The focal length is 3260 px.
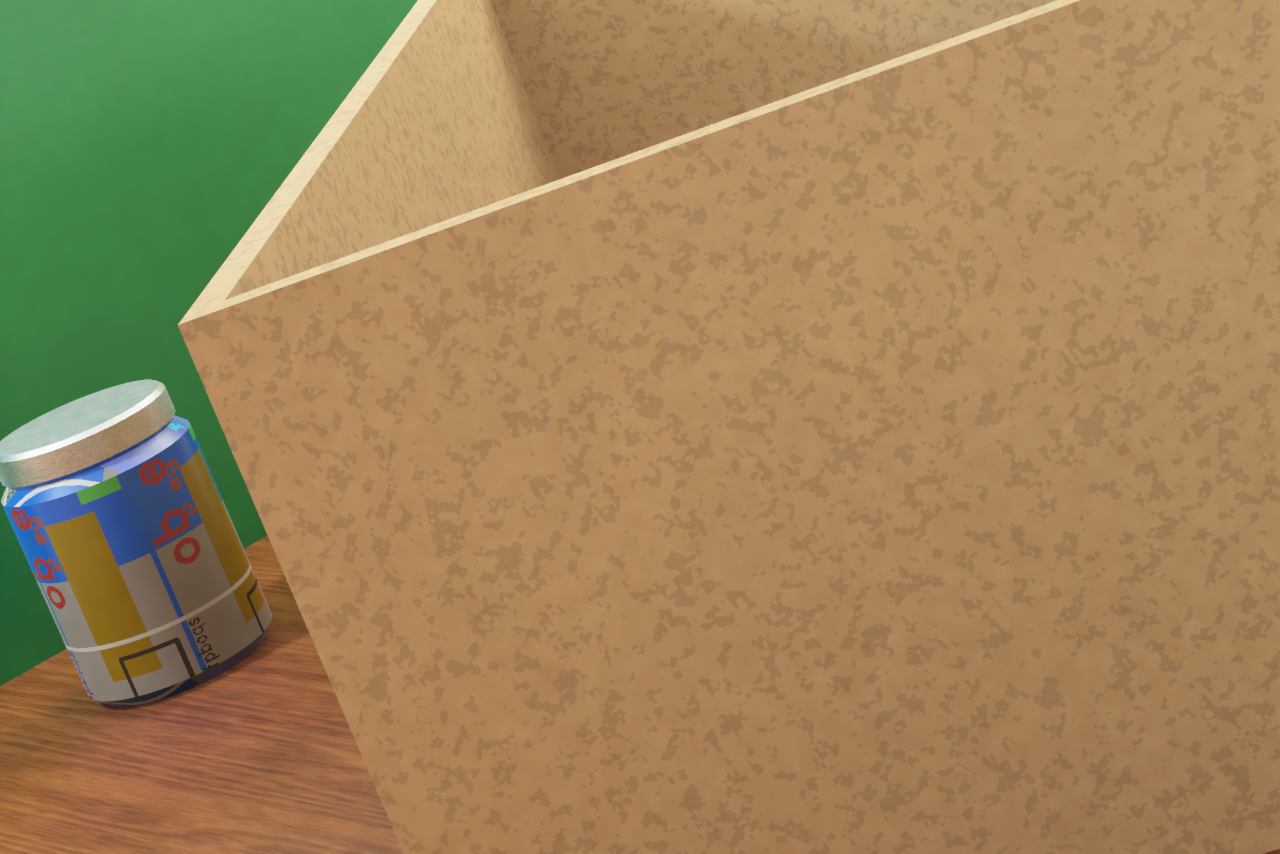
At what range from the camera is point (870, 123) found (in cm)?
77.0

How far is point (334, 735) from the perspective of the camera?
1178mm

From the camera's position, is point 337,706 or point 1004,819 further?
point 337,706

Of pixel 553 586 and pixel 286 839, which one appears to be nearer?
pixel 553 586

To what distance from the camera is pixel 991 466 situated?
793 mm

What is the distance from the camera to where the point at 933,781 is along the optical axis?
2.682ft

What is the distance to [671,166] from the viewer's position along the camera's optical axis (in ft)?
2.546

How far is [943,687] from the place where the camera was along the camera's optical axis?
810 mm

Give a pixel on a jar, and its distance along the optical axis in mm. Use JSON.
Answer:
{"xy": [131, 545], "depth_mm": 1278}

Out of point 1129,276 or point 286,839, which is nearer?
point 1129,276

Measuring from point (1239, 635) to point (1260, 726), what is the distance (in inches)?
0.97

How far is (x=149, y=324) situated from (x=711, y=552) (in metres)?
0.692

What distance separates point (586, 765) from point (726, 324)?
0.395 ft

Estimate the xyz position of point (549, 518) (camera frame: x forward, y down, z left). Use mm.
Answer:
(803, 23, 22)

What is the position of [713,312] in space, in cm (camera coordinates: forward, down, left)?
(78.6, -2.8, -1.8)

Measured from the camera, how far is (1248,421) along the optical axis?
78.6cm

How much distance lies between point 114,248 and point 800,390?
70.7 centimetres

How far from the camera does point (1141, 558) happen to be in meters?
0.798
